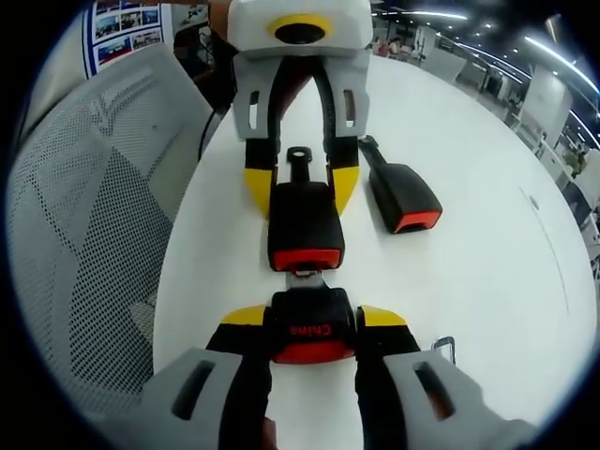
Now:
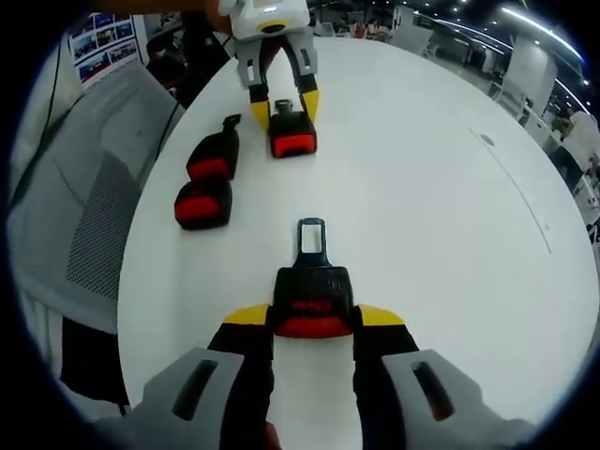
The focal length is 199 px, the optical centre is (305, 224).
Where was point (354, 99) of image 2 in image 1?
[432, 149]
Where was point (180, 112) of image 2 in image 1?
[216, 120]
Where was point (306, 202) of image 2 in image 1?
[423, 304]
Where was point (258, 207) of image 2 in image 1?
hidden
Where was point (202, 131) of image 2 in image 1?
hidden
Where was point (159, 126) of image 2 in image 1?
[189, 136]
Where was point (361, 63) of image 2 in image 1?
[417, 95]
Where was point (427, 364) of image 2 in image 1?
on the gripper
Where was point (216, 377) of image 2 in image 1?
on the gripper
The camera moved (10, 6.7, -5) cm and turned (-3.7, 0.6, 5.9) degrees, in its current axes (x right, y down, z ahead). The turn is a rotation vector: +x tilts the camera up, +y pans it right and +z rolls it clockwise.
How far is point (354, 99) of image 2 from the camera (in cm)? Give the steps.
Same point in image 1: (432, 149)
Lens distortion: too large to triangulate
Depth by eye ≈ 30.1 cm
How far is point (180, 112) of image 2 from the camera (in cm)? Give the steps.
Same point in image 1: (216, 120)
Lens distortion: too large to triangulate
Depth by eye ≈ 31.9 cm
